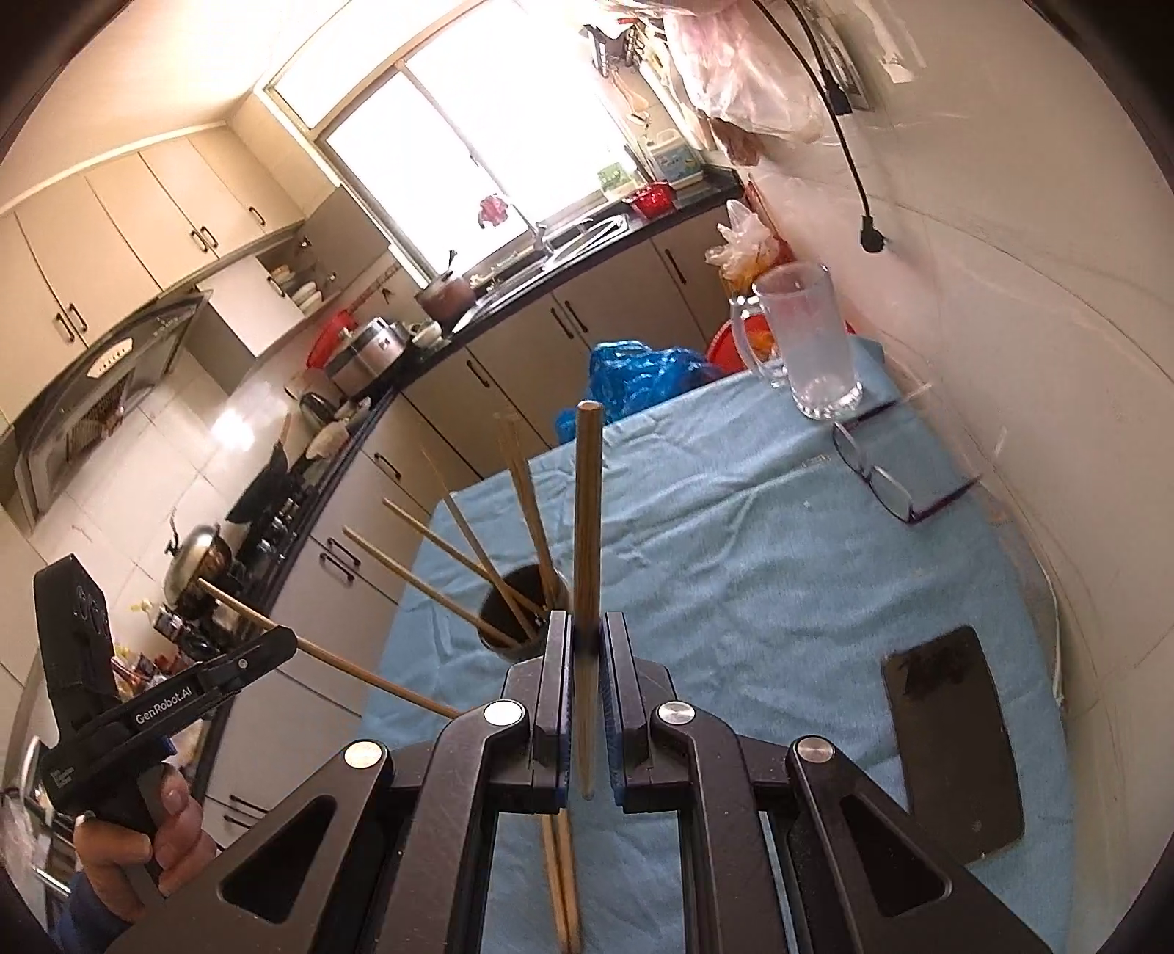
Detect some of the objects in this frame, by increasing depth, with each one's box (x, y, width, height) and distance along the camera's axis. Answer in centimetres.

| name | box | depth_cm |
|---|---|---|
| eyeglasses | [833, 400, 147, 125] | 32.3 |
| clear glass mug | [731, 262, 131, 158] | 33.9 |
| blue plastic bag | [555, 341, 168, 102] | 90.0 |
| white plastic bag | [705, 200, 79, 94] | 93.9 |
| red bowl | [624, 181, 51, 38] | 116.1 |
| silver rice cooker | [324, 317, 87, 81] | 149.1 |
| brown cooking pot | [415, 269, 60, 64] | 167.4 |

